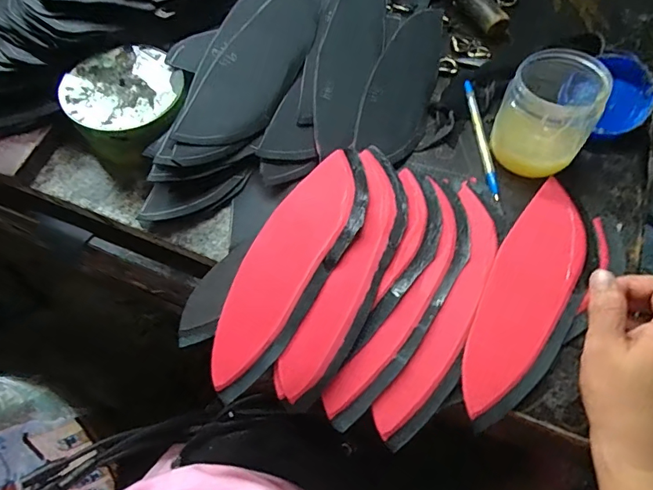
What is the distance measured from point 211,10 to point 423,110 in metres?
0.24

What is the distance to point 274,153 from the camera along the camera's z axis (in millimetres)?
390

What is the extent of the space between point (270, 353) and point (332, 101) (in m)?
0.24

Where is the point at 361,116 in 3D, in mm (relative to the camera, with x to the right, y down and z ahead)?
(32, -121, 429)

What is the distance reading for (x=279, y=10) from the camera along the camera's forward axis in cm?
43.6

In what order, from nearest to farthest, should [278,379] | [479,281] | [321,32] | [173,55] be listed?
1. [278,379]
2. [479,281]
3. [173,55]
4. [321,32]

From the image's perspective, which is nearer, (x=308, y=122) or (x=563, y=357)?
(x=563, y=357)

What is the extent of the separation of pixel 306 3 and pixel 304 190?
8.26 inches

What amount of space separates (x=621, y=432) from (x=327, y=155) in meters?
0.28

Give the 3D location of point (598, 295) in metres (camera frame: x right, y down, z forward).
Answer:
(0.180, 0.034, 0.311)

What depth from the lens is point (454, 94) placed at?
1.532ft

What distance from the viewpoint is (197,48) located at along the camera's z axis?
15.79 inches

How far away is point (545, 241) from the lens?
37.6cm

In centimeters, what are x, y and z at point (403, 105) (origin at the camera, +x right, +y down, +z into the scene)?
(7.6, -13.8, 45.3)

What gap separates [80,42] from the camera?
37.7 centimetres

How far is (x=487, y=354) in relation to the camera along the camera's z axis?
0.33 metres

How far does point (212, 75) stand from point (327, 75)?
0.11 metres

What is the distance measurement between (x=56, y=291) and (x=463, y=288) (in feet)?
4.00

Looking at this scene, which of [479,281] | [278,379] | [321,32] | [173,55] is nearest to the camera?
[278,379]

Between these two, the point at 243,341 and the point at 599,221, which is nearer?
the point at 243,341

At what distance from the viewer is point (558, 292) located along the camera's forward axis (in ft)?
1.17

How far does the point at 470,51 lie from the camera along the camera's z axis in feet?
1.66

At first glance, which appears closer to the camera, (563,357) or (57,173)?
(563,357)
